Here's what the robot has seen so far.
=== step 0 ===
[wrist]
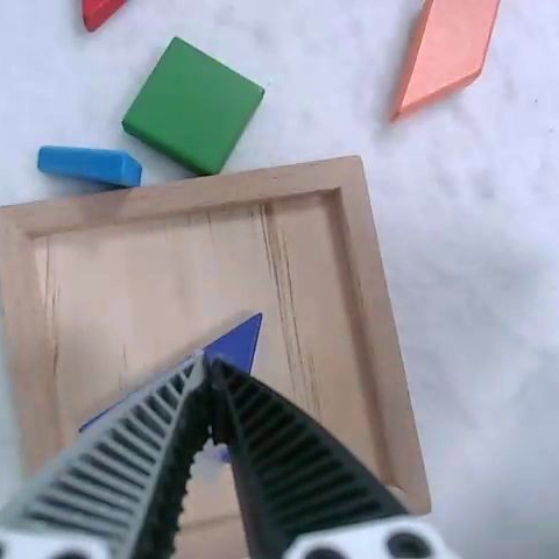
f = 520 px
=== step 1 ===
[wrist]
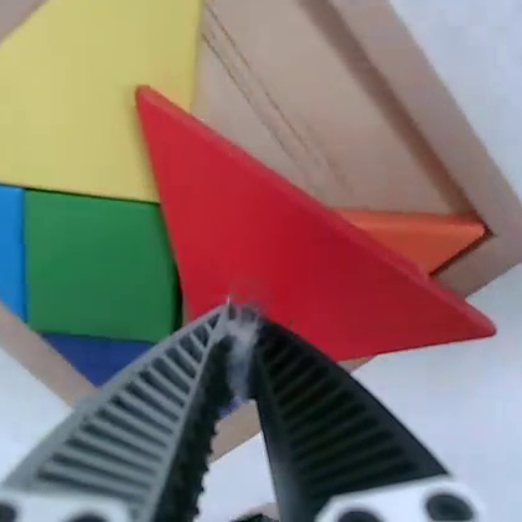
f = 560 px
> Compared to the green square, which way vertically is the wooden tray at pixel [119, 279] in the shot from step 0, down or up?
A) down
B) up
A
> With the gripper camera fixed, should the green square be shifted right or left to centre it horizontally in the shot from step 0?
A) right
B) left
A
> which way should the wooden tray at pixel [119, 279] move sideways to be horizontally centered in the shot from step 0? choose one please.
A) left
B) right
B
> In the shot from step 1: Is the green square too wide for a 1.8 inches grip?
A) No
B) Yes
A
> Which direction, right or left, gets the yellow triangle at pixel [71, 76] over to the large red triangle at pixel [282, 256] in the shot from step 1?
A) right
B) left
A
